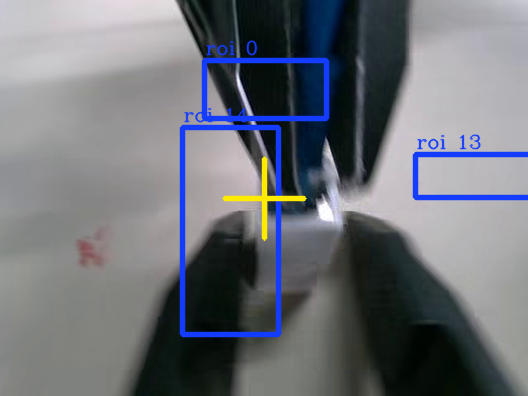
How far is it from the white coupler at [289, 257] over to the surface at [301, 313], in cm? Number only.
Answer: 1.9
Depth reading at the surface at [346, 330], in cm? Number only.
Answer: 8.6
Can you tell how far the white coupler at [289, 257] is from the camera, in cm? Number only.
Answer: 8.1
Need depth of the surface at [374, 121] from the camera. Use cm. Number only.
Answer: 5.9
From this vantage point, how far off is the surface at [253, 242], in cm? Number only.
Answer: 8.8
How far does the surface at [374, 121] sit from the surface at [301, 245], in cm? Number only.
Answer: 3.3
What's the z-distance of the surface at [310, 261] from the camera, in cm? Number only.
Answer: 8.2
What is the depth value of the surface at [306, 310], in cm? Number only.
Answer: 8.9
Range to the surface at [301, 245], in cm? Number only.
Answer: 7.7
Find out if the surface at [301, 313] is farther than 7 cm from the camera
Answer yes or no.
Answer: Yes.
